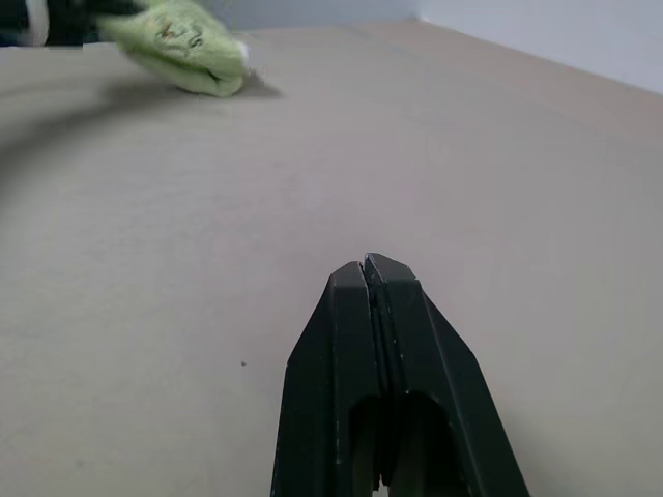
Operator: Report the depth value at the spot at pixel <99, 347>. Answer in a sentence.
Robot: Looking through the camera, the spot at pixel <99, 347> is about 18.0 centimetres away.
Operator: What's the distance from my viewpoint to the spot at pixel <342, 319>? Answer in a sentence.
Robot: The spot at pixel <342, 319> lies at roughly 6.9 centimetres from the camera.
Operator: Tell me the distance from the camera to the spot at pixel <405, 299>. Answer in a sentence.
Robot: From where the picture was taken, the spot at pixel <405, 299> is about 7.2 centimetres away.
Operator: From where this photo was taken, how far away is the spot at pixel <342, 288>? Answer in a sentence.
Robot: The spot at pixel <342, 288> lies at roughly 7.6 centimetres from the camera.
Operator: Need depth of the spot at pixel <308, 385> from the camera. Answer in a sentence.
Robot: The camera sees the spot at pixel <308, 385> at a depth of 6.2 centimetres.
